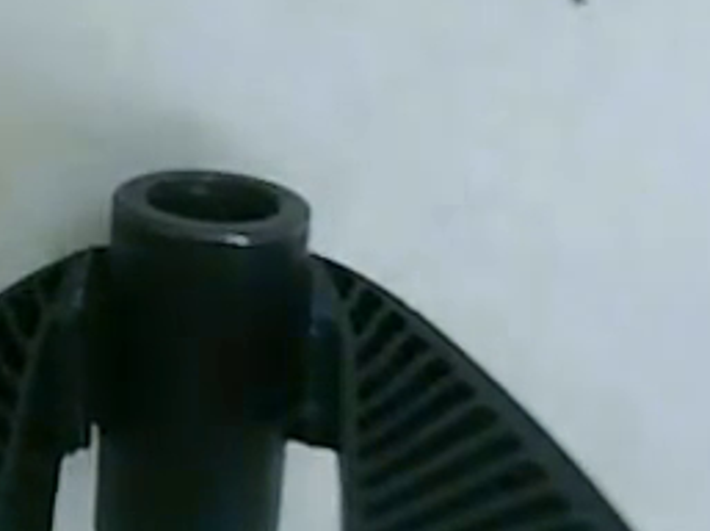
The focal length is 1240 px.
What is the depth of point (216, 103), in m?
0.147
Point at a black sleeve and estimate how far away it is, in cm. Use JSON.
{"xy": [200, 380], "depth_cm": 12.1}
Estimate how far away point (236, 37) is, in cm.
14.5
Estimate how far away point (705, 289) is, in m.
0.154
